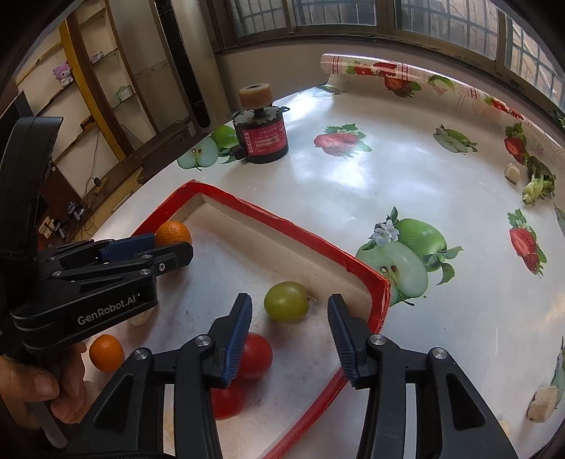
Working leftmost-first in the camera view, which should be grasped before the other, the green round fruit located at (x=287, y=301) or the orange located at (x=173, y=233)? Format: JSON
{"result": "the orange"}
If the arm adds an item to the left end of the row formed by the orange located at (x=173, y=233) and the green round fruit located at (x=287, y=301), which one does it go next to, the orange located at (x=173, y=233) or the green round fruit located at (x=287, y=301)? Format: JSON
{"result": "the orange"}
